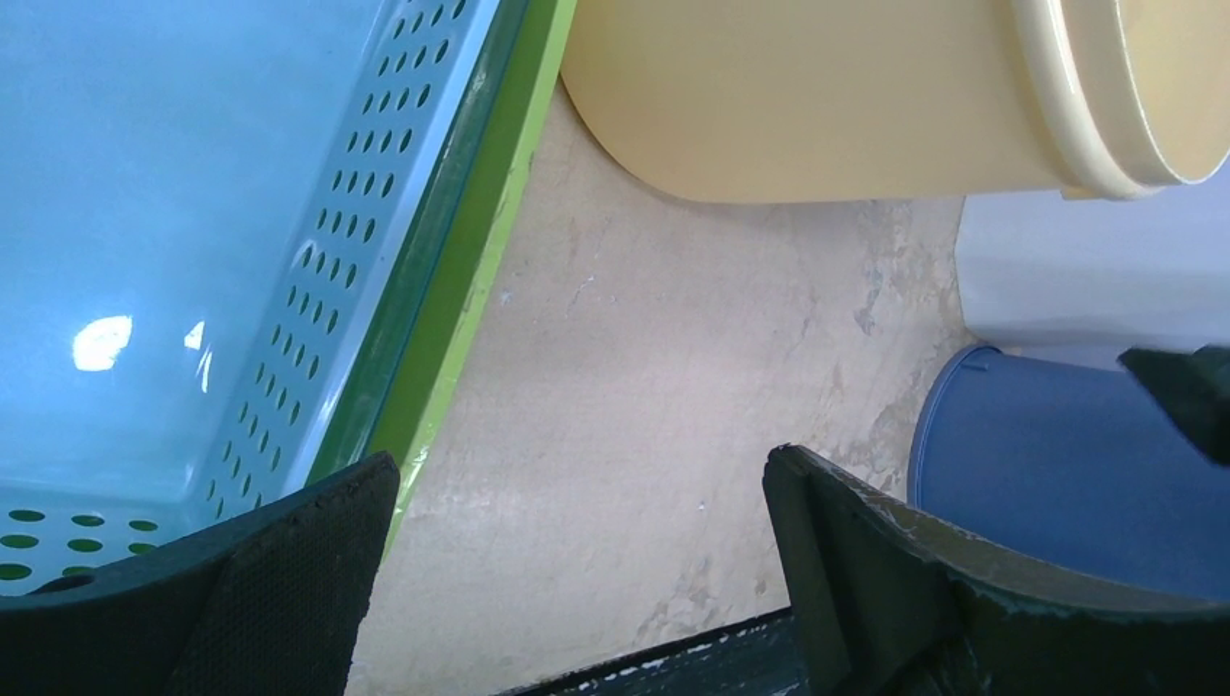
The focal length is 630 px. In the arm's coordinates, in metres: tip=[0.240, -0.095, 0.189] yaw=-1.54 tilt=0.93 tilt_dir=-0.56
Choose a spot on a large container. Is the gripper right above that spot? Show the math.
Large container: pixel (775, 100)
Where the gripper would land: (434, 399)
Error right in the image: about 0.112 m
Error up in the image: about 0.113 m
Image right, in the arm's axes = (cos(yaw), sin(yaw)) = (cos(-1.54), sin(-1.54)) = (0.031, -1.000)
Image up, in the arm's axes = (-sin(yaw), cos(yaw)) = (1.000, 0.031)
Move = error right * image right + error up * image up = 0.112 * (0.031, -1.000) + 0.113 * (1.000, 0.031) = (0.116, -0.108) m
Target = tip + move = (0.240, -0.095) + (0.116, -0.108) = (0.356, -0.203) m
Length of the move = sqrt(0.116^2 + (-0.108)^2) = 0.158 m
Lined up (within 0.02 m)? 0.158 >= 0.02, so no
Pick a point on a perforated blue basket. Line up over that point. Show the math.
Perforated blue basket: pixel (211, 122)
Where the gripper would land: (434, 399)
Error right in the image: about -0.062 m
Error up in the image: about 0.098 m
Image right, in the arm's axes = (cos(yaw), sin(yaw)) = (cos(-1.54), sin(-1.54)) = (0.031, -1.000)
Image up, in the arm's axes = (-sin(yaw), cos(yaw)) = (1.000, 0.031)
Move = error right * image right + error up * image up = -0.062 * (0.031, -1.000) + 0.098 * (1.000, 0.031) = (0.096, 0.065) m
Target = tip + move = (0.240, -0.095) + (0.096, 0.065) = (0.336, -0.030) m
Length of the move = sqrt(0.096^2 + 0.065^2) = 0.116 m
Lined up already (within 0.02 m)? 0.116 >= 0.02, so no
